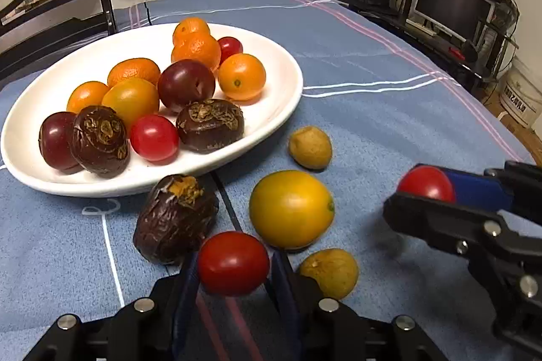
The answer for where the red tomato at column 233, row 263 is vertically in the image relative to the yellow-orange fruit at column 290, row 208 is down.
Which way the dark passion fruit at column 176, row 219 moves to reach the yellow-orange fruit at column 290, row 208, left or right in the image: right.
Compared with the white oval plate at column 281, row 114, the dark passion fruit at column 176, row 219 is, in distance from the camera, closer.
